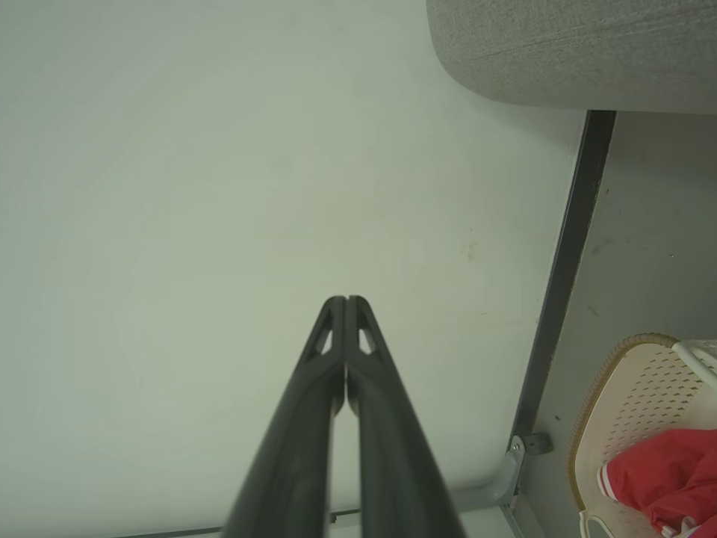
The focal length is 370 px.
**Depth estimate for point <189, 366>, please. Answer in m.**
Point <189, 366> sits about 0.628m away.

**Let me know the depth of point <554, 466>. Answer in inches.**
The camera is 28.8in from point <554, 466>.

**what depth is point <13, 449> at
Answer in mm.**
I'd say 633mm.

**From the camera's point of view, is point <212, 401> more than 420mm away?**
yes

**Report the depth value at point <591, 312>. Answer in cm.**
Its depth is about 61.5cm.

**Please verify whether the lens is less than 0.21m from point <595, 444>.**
no

